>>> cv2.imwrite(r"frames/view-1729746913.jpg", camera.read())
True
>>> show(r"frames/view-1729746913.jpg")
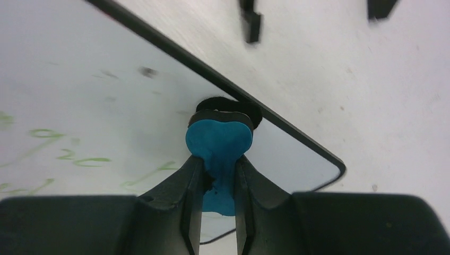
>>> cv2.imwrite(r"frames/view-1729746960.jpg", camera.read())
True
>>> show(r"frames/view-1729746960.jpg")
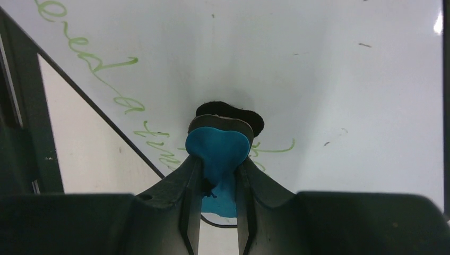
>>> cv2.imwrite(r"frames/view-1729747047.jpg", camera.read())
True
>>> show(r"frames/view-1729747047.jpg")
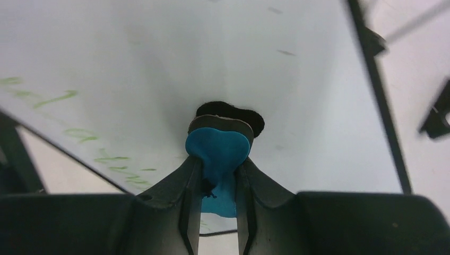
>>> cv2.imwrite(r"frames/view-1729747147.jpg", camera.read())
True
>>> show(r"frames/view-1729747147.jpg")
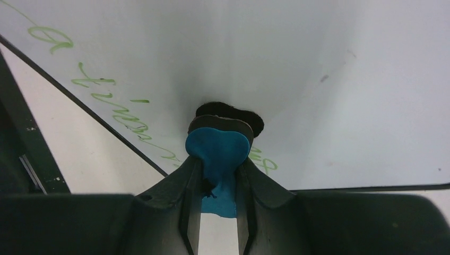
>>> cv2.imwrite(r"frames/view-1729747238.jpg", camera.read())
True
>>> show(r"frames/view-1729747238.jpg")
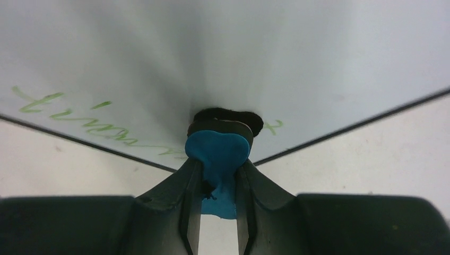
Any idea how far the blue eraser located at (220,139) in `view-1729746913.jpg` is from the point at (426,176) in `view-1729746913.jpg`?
36.8 centimeters
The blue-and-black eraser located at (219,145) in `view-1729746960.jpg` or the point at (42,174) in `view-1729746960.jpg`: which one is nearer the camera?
The blue-and-black eraser located at (219,145) in `view-1729746960.jpg`
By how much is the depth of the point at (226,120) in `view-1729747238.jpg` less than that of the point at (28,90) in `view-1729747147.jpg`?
4.3 centimeters
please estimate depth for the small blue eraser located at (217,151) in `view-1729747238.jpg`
11.7 centimeters
